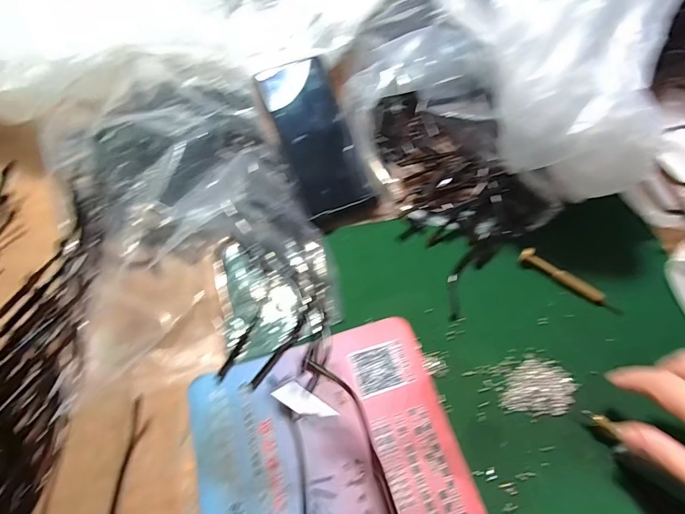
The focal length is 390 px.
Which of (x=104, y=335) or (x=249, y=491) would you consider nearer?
(x=249, y=491)

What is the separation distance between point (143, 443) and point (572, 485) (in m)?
0.332

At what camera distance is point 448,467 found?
0.961 feet

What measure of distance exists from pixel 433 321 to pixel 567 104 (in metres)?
0.196

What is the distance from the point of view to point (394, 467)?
0.970 ft

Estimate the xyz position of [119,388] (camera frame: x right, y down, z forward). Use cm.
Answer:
(-19.2, 11.3, 32.8)

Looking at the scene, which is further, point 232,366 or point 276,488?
point 232,366

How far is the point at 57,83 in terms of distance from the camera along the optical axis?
15.14 inches

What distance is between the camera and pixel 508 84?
294mm

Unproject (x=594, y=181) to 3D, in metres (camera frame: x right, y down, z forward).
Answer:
(0.210, -0.063, 0.326)

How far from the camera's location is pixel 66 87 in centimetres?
39.2

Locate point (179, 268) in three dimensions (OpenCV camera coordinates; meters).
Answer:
(-0.163, 0.012, 0.382)

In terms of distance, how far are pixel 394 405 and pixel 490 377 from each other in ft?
0.278

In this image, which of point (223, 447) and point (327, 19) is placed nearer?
point (223, 447)

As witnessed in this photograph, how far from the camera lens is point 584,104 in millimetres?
279

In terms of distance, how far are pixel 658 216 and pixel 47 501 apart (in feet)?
1.837

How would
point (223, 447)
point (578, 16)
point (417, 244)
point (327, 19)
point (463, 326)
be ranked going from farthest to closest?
1. point (327, 19)
2. point (417, 244)
3. point (463, 326)
4. point (223, 447)
5. point (578, 16)

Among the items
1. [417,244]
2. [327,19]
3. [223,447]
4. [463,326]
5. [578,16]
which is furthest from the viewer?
[327,19]

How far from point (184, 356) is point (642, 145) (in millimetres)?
402

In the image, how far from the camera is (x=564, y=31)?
267mm

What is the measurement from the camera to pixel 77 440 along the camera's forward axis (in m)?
0.309

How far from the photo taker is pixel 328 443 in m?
0.303

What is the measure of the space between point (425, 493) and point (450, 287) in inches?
6.63
